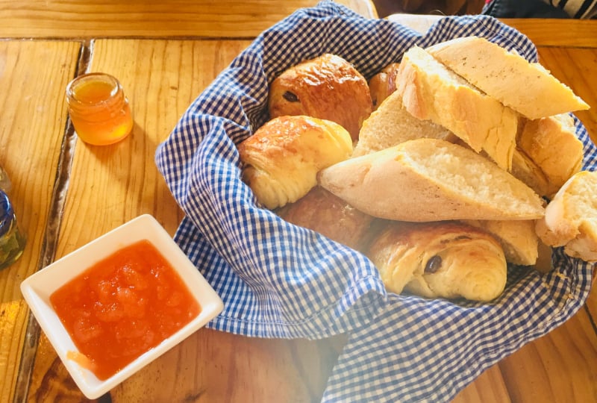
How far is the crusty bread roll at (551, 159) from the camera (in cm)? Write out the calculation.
Edges: (550, 116), (550, 197)
Real size ≈ 4.7 cm
Size in the image = 197 - 116 = 81 px
Focal length ≈ 680 px
Depth = focal length × real size / size in the image = 680 × 4.7 / 81 = 39.5 cm
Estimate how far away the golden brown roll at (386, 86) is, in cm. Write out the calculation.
Edges: (399, 63), (374, 109)
Real size ≈ 3.8 cm
Size in the image = √((399 - 374)² + (109 - 63)²) = 52 px
Depth = focal length × real size / size in the image = 680 × 3.8 / 52 = 49.7 cm
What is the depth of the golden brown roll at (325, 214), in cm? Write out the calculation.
Edges: (281, 208), (365, 242)
Real size ≈ 5.4 cm
Size in the image = √((365 - 281)² + (242 - 208)²) = 91 px
Depth = focal length × real size / size in the image = 680 × 5.4 / 91 = 40.4 cm
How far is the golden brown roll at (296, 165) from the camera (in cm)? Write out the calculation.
Edges: (257, 201), (346, 129)
Real size ≈ 6.9 cm
Size in the image = √((346 - 257)² + (201 - 129)²) = 114 px
Depth = focal length × real size / size in the image = 680 × 6.9 / 114 = 41.2 cm
